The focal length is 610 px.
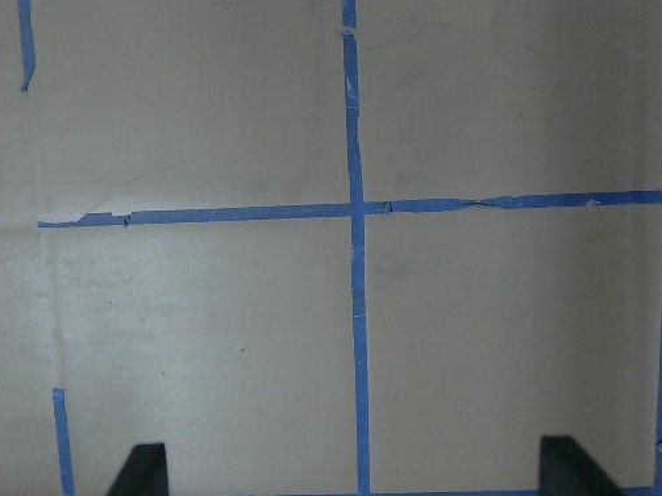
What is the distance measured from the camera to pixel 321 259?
1.567 ft

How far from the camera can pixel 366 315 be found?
485 mm

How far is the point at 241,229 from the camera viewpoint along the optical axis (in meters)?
0.473

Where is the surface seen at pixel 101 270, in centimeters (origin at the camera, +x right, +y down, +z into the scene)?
(-18.1, 1.8, 47.8)

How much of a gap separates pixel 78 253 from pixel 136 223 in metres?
0.053

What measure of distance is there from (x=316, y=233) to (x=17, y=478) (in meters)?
0.325

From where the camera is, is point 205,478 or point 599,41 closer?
point 599,41

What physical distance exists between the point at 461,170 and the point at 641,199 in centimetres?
13.8

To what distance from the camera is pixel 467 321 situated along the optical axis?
48.7 cm

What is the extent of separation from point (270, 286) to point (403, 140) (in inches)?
6.00

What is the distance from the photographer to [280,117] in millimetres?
460

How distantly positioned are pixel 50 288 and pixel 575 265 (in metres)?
0.412

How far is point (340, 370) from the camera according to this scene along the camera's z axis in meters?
0.492

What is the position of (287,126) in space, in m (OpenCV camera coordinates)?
(-0.033, -0.092, 0.461)

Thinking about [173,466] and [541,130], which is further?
[173,466]

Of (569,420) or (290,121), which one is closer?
(290,121)

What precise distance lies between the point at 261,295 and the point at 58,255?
0.536 feet

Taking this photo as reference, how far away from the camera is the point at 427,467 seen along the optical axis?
1.659 feet

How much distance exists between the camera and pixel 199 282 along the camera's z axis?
0.480 metres

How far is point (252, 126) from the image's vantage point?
46.1 centimetres

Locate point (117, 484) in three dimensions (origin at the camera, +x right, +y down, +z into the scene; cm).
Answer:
(-4.3, 4.8, 12.3)
